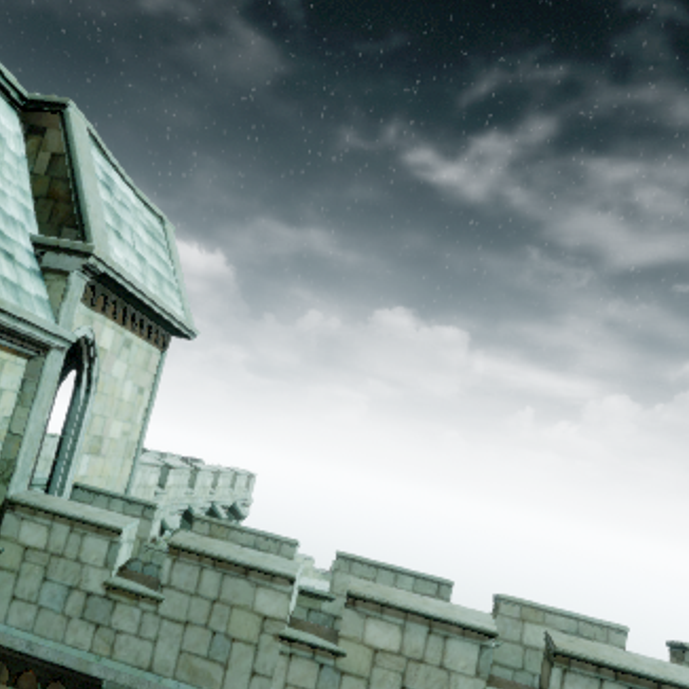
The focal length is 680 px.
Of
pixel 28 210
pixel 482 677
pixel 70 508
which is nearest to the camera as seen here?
pixel 482 677

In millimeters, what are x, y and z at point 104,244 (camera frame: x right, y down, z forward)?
(-4547, -1883, 12123)

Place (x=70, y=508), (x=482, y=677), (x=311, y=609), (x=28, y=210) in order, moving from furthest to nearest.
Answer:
(x=311, y=609) > (x=28, y=210) > (x=70, y=508) > (x=482, y=677)

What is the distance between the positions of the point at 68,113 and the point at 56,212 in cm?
196

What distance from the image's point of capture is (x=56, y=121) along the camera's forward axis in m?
12.3

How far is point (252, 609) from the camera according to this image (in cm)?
988

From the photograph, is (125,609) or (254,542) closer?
(125,609)

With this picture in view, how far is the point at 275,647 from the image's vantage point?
384 inches

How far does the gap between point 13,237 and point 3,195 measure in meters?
0.80

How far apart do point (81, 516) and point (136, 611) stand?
5.51 feet

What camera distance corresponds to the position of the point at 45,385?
37.0 ft

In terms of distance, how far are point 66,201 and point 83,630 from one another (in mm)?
7444

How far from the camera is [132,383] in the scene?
630 inches

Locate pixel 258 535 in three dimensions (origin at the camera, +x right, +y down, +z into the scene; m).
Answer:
(-1.80, 3.81, 13.43)

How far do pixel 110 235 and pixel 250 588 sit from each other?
7.22 meters

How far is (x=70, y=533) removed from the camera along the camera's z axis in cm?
1020

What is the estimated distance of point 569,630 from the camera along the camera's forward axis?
12853mm

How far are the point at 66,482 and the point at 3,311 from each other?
17.5ft

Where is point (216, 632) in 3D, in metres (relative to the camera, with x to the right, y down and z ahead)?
(-1.94, 4.24, 9.83)

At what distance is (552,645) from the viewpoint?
9.68m

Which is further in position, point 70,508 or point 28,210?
point 28,210

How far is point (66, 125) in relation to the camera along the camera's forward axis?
1217 centimetres

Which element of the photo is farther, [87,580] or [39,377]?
[39,377]
